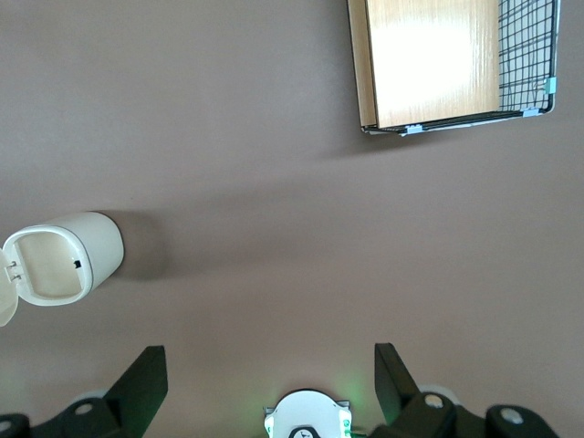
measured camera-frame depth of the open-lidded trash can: 58.9 cm
